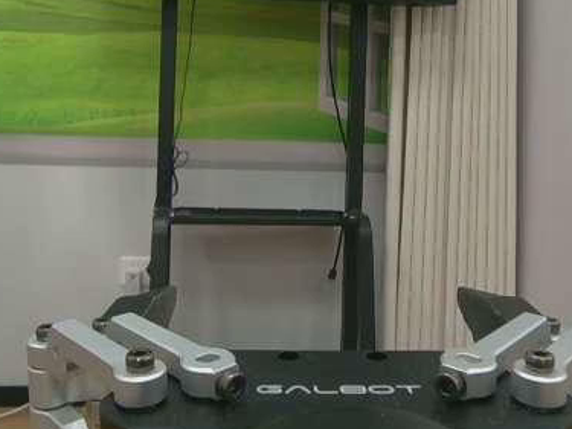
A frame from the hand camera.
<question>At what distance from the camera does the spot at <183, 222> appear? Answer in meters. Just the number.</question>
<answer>1.503</answer>
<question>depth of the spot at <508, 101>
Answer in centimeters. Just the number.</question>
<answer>166.8</answer>
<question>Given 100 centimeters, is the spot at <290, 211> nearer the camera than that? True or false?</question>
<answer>false</answer>
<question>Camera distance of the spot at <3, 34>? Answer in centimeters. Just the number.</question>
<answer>164.2</answer>
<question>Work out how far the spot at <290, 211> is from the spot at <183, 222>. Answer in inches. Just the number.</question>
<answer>13.3</answer>
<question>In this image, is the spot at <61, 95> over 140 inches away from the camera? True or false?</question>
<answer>false</answer>
